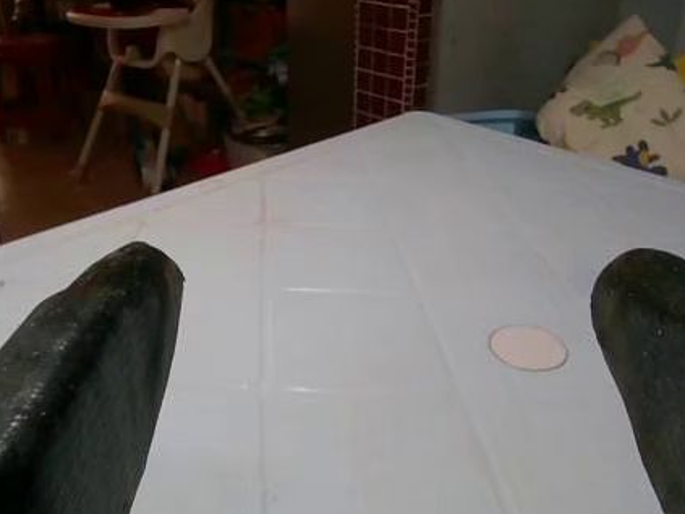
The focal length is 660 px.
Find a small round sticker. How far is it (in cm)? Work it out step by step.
Pixel: (528, 349)
Endpoints: (489, 348), (567, 348)
Apparent span = 567 - 489 = 78 px
Actual span ≈ 5.0 cm
Distance from the camera = focal length * actual span / apparent span = 660 * 5.0 / 78 = 42.3 cm
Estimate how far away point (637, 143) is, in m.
1.131
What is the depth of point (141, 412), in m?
0.083
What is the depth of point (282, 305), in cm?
46.4
